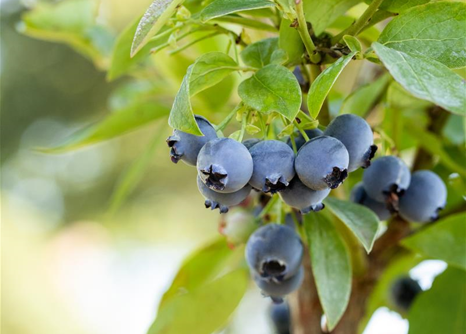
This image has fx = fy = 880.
> Has the blueberry located at 225,165 got more than 9 centimeters of space between it and the camera?
yes
> Could you estimate how far the stem located at 228,118 is from the camera? No need to be exact.
Roughly 23 centimeters.
> How far away from the viewer does the blueberry cluster located at 275,163 sit? No need to be exact.
Approximately 22 centimeters.
> what depth is point 367,99 at
No need to be exact.
I'd say 31 centimeters.
> Distance between the stem located at 228,118 and the blueberry located at 225,165 please
No need to be exact.
About 2 centimeters, straight-line.
> What is the Euclidean distance between the blueberry cluster located at 275,163 and point 362,159? No need to be exact.
Somewhere around 3 centimeters.
